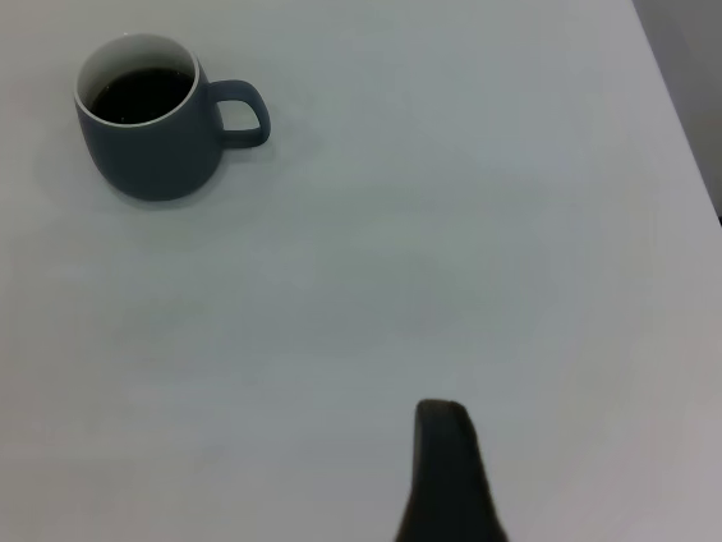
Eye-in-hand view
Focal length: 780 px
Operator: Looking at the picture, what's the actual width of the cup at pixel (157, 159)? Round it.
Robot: 10 centimetres
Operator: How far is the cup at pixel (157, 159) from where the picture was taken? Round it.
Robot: 51 centimetres
